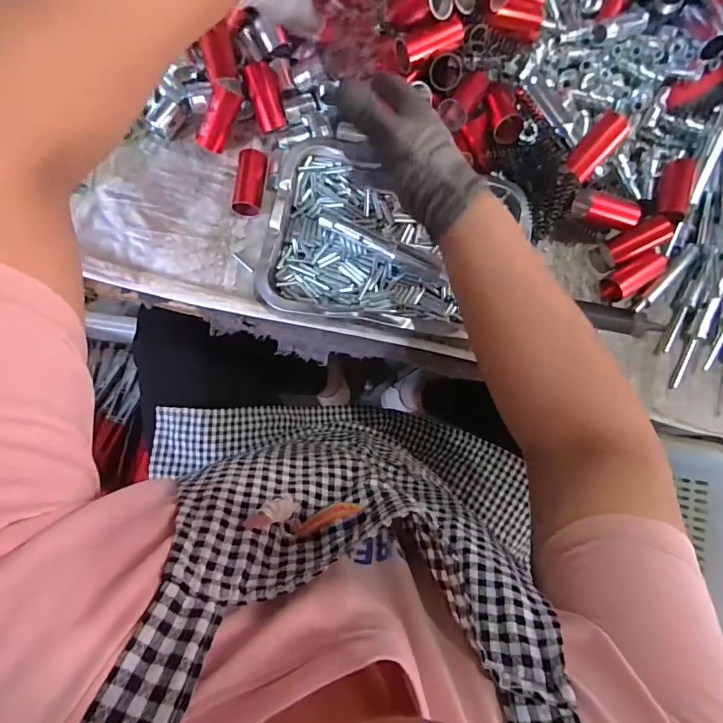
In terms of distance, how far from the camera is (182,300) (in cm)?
45.8

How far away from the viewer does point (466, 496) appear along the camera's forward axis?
0.586 metres

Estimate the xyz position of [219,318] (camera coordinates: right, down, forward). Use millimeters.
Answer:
(-145, -43, 464)

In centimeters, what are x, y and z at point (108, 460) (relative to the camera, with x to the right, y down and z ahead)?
(-49.5, 19.3, 89.0)

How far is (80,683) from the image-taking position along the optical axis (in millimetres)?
151

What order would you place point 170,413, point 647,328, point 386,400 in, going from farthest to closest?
point 386,400
point 170,413
point 647,328

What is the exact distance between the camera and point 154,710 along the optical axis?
15.7cm

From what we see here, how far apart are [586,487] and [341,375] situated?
701 mm

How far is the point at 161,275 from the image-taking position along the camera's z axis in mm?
465

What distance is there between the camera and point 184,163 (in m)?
0.491

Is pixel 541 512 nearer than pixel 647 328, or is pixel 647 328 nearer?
pixel 541 512

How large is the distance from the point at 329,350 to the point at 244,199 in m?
0.179

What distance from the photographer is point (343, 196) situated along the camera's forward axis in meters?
0.470

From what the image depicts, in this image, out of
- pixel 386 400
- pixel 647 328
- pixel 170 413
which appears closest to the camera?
pixel 647 328

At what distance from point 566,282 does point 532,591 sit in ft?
1.124

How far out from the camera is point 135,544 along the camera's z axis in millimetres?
209

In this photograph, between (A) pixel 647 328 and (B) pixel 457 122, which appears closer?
(B) pixel 457 122

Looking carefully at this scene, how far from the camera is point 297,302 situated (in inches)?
17.68

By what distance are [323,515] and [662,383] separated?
401mm

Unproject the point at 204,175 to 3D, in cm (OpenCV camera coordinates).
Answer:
(-16.8, -19.9, 48.7)

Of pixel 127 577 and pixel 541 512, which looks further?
pixel 541 512

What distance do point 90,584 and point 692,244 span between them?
0.599 m

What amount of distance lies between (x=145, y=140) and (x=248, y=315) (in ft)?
0.755
